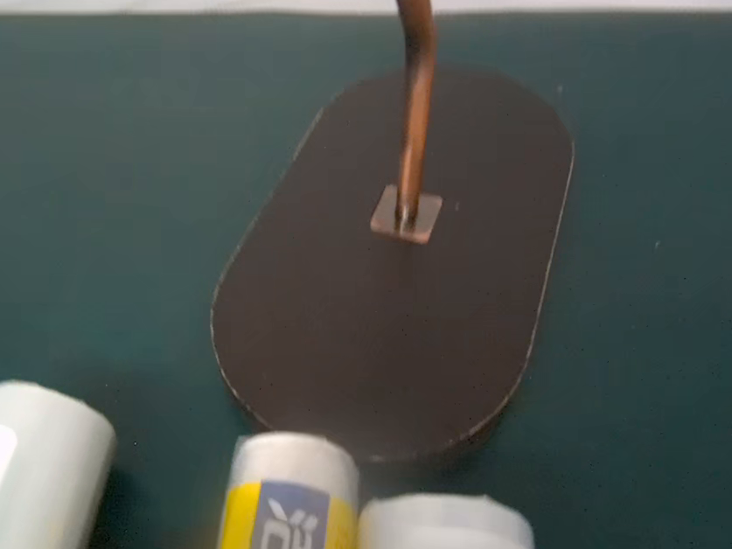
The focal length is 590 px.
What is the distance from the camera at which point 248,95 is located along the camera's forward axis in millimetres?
361

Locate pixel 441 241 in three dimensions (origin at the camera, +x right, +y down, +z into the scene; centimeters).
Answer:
(2.9, -1.1, 25.9)

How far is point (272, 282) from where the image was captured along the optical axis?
23.9 centimetres

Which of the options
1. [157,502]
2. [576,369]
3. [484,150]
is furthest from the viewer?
[484,150]

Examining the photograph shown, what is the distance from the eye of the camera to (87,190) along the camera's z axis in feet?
0.979

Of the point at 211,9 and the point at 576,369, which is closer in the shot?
the point at 576,369

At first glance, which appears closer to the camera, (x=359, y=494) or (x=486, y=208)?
(x=359, y=494)

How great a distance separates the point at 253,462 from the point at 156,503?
5.5 cm

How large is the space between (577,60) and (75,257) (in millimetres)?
307

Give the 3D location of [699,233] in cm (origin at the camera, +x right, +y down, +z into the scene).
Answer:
(14.3, -1.4, 30.0)

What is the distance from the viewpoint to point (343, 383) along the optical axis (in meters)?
0.211

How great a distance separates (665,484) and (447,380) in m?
0.079

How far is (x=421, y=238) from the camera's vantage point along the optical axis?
0.852 feet

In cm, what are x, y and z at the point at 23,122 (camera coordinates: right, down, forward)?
(-20.8, -8.6, 33.5)

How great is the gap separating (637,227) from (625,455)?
11.3 cm

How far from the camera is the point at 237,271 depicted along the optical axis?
24.1cm

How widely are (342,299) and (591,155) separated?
0.544ft

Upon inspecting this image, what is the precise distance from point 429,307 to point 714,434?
0.106 meters

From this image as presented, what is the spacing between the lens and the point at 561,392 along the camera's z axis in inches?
9.38

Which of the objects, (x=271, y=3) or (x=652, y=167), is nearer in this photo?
(x=652, y=167)

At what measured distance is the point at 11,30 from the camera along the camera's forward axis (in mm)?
407

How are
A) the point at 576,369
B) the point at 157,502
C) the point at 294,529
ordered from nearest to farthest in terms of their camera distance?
the point at 294,529
the point at 157,502
the point at 576,369

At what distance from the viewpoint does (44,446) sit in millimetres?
157
